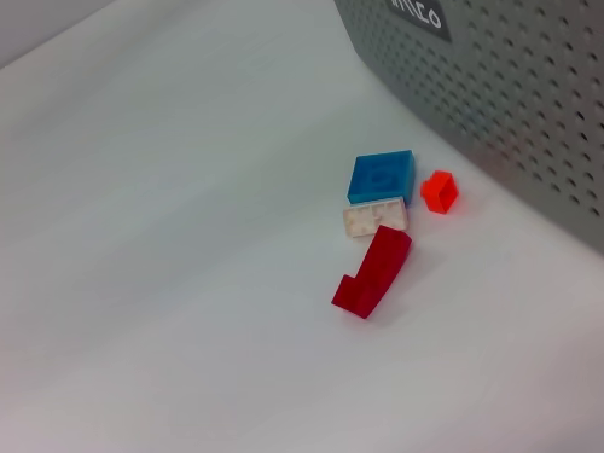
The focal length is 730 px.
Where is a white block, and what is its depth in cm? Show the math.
Location: (364, 218)
Endpoints: (345, 222), (406, 213)
Span in pixels = √((406 − 345)² + (222 − 213)²) = 62 px
Real span ≈ 3.3 cm
Depth = focal length × real span ÷ span in pixels = 730 × 3.3 ÷ 62 = 38.9 cm
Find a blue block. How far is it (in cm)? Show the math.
Location: (383, 175)
Endpoints: (352, 178), (413, 178)
Span in pixels = 413 − 352 = 61 px
Real span ≈ 3.3 cm
Depth = focal length × real span ÷ span in pixels = 730 × 3.3 ÷ 61 = 39.5 cm
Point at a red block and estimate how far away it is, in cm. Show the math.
Location: (359, 295)
Endpoints: (348, 309), (400, 231)
Span in pixels = √((400 − 348)² + (309 − 231)²) = 94 px
Real span ≈ 4.8 cm
Depth = focal length × real span ÷ span in pixels = 730 × 4.8 ÷ 94 = 37.3 cm
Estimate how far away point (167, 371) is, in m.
0.378
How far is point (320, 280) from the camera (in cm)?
37.7
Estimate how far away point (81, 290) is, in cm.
44.9
